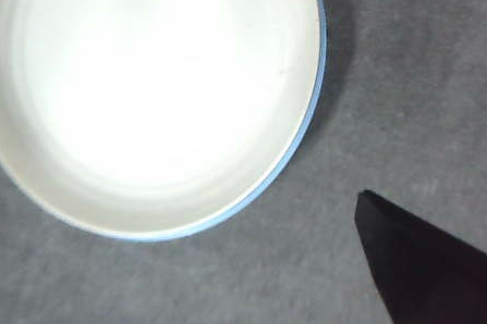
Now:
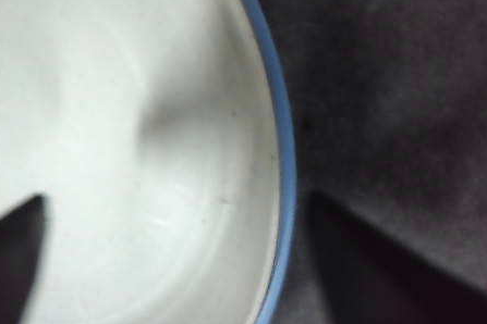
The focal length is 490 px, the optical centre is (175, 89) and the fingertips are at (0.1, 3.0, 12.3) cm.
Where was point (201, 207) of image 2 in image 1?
[267, 79]
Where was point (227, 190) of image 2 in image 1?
[284, 66]
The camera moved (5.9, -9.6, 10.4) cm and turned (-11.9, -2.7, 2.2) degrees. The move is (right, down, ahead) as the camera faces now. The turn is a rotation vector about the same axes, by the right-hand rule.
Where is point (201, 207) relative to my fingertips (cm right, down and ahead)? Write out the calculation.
In image 1: (267, 79)
Lens distortion: small
Corrected for the turn = (267, 79) rotated by (11.9, 2.7, -2.2) degrees = (292, -30)
Parallax in y = -30 − 207 = -237 px
Pixels from centre = -30 − 89 = -119 px
Depth = (focal length × move down − pixels from centre × move ahead) / parallax = (490 × (-9.6) − (-119) × 10.4) / (-237) = (-4704 − (-1237.6)) / (-237) = -3466.4 / (-237) = 14.6 cm
Right of the camera = (x − centre x) × depth / focal length = (201 − 175) × 14.6 / 490 = 0.8 cm
Down from the camera = (y − centre y) × depth / focal length = (207 − 89) × 14.6 / 490 = 3.5 cm
Offset = (right, down, depth) − fingertips = (0.8, 3.5, 14.6) − (0.1, 3.0, 12.3) = (0.7, 0.5, 2.3) cm
Would closing now pinch that exact spot? no
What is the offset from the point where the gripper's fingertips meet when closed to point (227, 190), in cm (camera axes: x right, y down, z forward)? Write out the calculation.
In image 1: (284, 66)
Lens distortion: small
Corrected for the turn = (284, 66) rotated by (11.9, 2.7, -2.2) degrees = (310, -44)
Parallax in y = -44 − 190 = -234 px
Pixels from centre = -44 − 89 = -133 px
Depth = (focal length × move down − pixels from centre × move ahead) / parallax = (490 × (-9.6) − (-133) × 10.4) / (-234) = (-4704 − (-1383.2)) / (-234) = -3320.8 / (-234) = 14.2 cm
Right of the camera = (x − centre x) × depth / focal length = (227 − 175) × 14.2 / 490 = 1.5 cm
Down from the camera = (y − centre y) × depth / focal length = (190 − 89) × 14.2 / 490 = 2.9 cm
Offset = (right, down, depth) − fingertips = (1.5, 2.9, 14.2) − (0.1, 3.0, 12.3) = (1.4, -0.1, 1.9) cm
Would closing now pinch that exact spot? no
